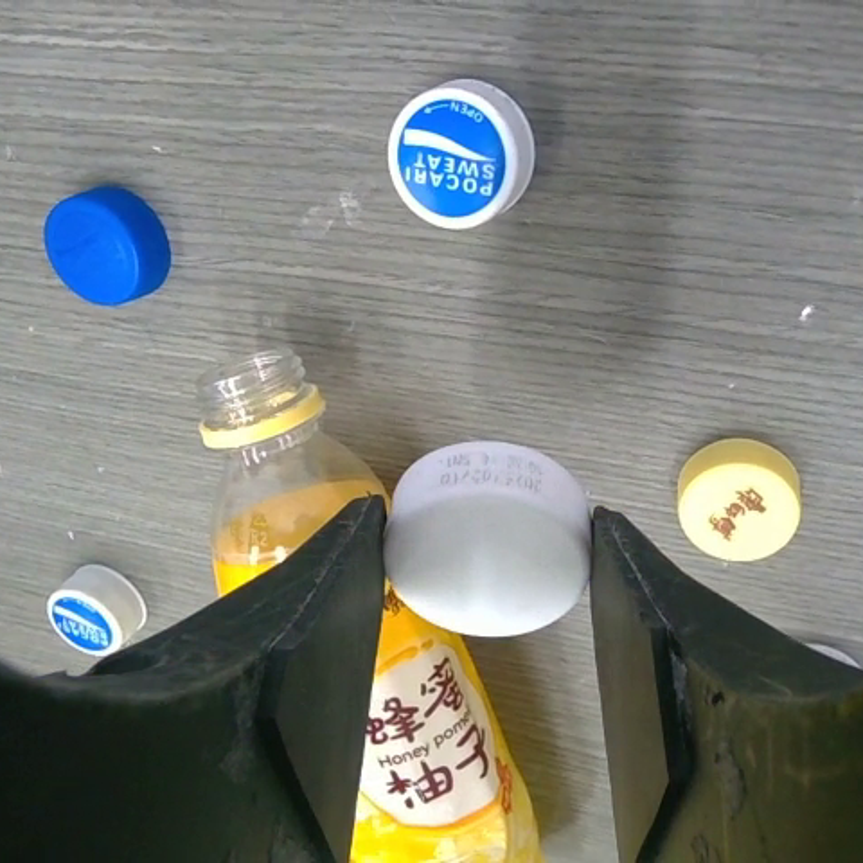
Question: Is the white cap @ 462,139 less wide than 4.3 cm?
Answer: yep

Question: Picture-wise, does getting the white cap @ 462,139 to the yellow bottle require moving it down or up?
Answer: down

